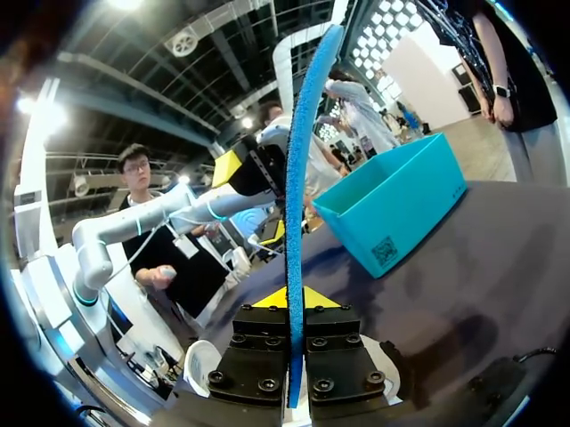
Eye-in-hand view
Give me the depth of the insole @ (298, 178).
A: 6.6 centimetres B: 3.8 centimetres
=> A
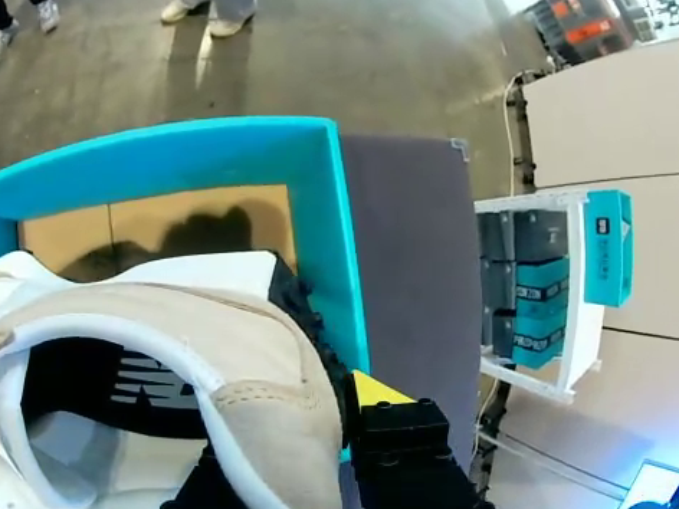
Give me the depth of point (130, 249).
A: 27.2 centimetres B: 39.4 centimetres
=> A
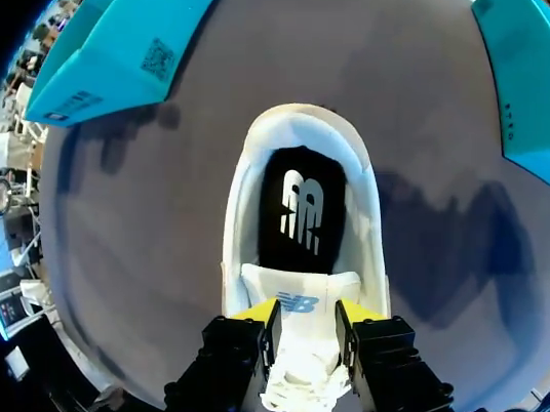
Give me the depth of the black insole @ (299, 209).
A: 15.1 centimetres B: 25.9 centimetres
=> A
